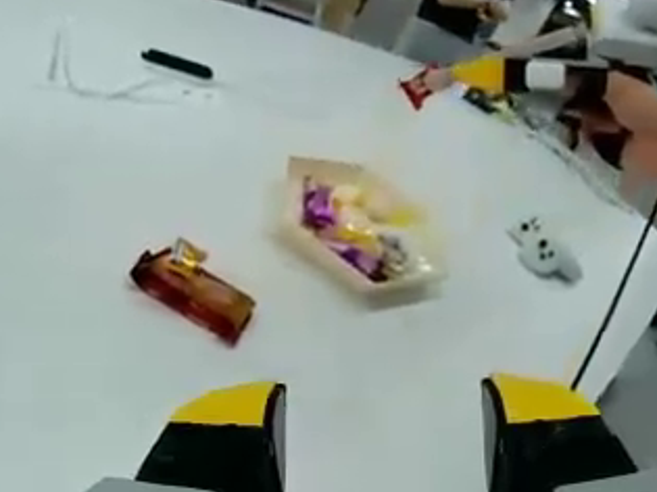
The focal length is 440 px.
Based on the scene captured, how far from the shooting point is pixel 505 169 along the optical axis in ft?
3.20

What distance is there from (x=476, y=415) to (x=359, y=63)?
38.41 inches

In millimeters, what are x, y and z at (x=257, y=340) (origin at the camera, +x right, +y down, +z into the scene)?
(-55, 74, 336)

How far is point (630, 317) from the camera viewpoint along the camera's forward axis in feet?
2.18

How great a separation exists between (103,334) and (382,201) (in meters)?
0.38

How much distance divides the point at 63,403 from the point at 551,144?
1.76 m

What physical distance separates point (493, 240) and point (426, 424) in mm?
390

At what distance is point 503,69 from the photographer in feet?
1.03

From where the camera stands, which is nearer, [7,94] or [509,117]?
[7,94]

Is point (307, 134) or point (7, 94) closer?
point (7, 94)

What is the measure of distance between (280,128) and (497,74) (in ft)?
1.19

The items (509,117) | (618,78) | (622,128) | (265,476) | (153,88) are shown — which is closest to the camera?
(265,476)

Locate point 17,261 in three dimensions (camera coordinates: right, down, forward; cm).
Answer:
(-23.2, 2.2, 27.1)

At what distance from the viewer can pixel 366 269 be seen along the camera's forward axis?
1.391 ft

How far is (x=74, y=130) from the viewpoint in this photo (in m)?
0.40

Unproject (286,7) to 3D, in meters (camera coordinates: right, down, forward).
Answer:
(-0.334, -1.683, 2.823)

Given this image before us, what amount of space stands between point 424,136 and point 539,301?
0.44 metres

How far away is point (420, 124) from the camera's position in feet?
3.06

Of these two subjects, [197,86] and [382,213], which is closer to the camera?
[382,213]

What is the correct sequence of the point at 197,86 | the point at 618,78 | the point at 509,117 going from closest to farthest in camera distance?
the point at 618,78 < the point at 197,86 < the point at 509,117

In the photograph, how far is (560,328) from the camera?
53.8cm

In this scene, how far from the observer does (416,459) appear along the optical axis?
0.31 metres

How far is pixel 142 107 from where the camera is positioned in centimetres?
49.3
